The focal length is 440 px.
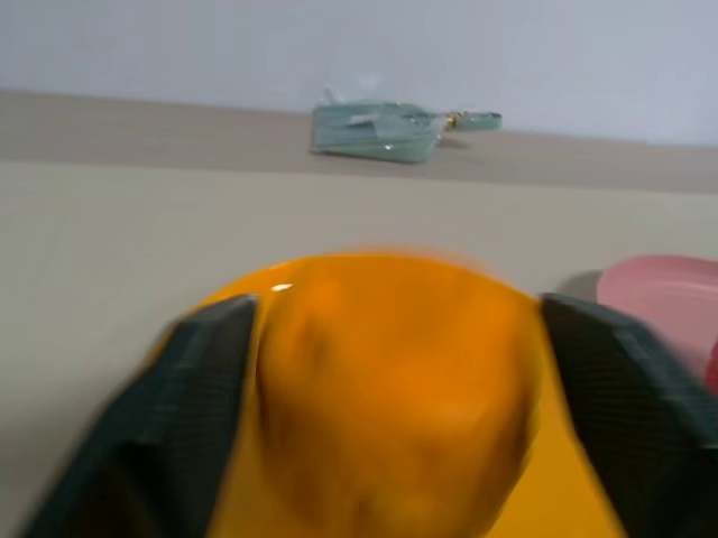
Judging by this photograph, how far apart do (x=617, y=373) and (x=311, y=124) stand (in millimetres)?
507

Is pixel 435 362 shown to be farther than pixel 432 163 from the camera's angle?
No

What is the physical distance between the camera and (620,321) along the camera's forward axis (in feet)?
0.244

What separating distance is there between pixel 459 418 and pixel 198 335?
4.7 centimetres

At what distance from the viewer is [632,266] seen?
0.288 metres

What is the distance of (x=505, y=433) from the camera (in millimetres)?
83

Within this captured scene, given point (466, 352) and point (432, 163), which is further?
point (432, 163)

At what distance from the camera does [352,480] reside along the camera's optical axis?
73mm

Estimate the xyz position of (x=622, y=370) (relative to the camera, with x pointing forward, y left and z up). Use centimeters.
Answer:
(6.9, -4.2, -1.6)

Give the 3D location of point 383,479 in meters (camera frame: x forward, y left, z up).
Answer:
(0.073, -0.004, -0.035)

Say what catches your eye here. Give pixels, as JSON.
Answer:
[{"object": "lumpy orange fruit", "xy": [393, 392]}]

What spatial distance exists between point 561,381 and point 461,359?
23mm

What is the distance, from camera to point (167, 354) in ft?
0.220

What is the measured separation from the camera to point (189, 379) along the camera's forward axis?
0.064 meters

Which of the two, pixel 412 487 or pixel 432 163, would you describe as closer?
pixel 412 487

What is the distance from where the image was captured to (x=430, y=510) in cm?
7.3

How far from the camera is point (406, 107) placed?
0.514 meters

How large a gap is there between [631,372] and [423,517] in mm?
41
